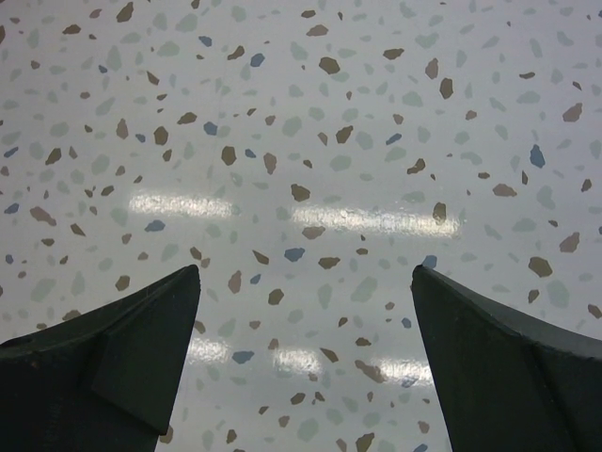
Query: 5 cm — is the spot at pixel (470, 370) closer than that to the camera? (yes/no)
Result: no
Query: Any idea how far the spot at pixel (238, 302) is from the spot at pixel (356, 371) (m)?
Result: 0.121 m
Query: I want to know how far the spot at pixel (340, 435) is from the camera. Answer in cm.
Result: 31.8 cm
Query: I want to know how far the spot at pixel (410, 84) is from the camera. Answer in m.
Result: 0.347 m
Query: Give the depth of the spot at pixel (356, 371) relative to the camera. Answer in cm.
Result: 32.3 cm
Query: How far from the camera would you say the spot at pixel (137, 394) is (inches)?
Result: 3.8 in
